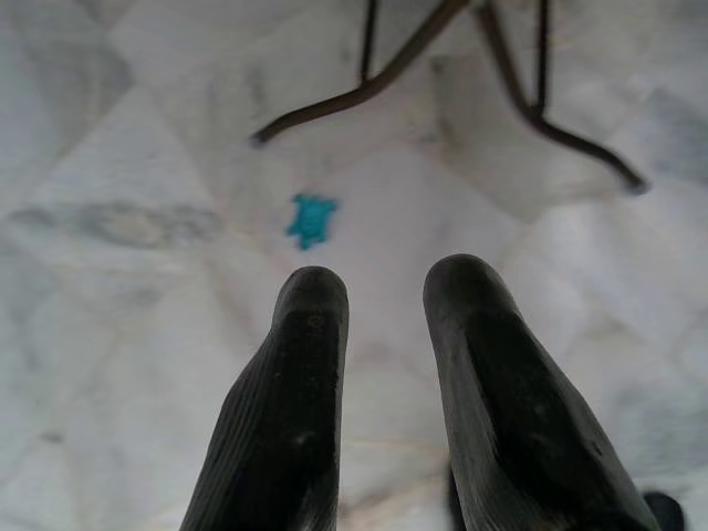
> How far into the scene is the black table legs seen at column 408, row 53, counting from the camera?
514 mm.
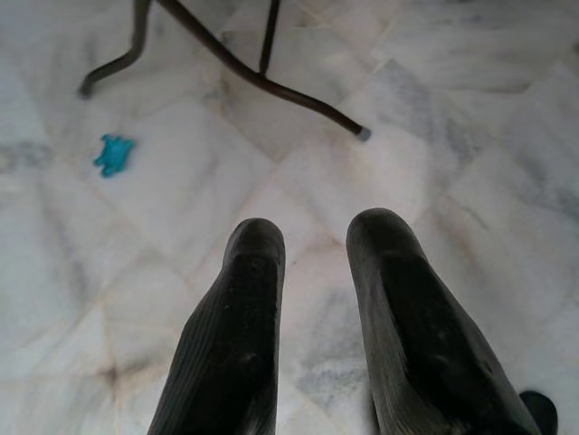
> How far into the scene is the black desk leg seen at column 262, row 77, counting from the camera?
623 mm.
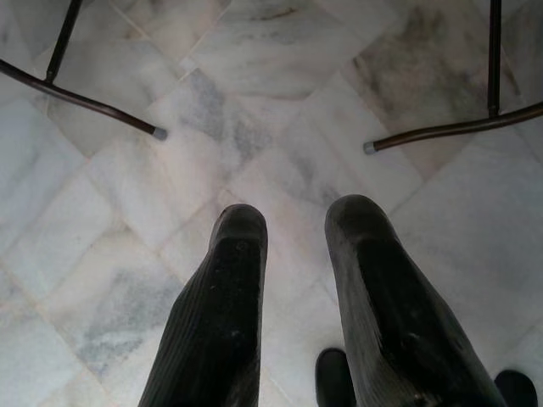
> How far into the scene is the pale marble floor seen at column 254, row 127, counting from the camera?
766 mm.
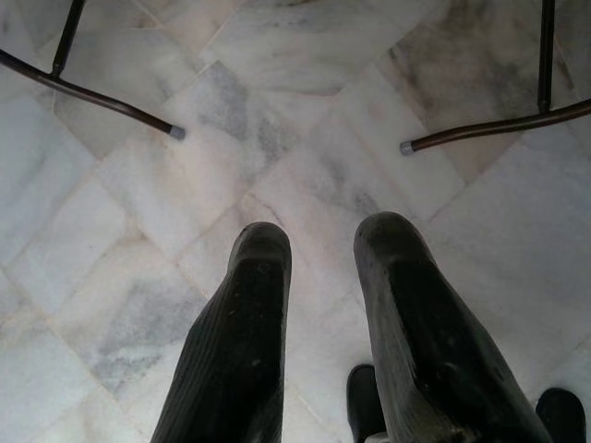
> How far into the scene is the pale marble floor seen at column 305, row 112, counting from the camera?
762 mm.
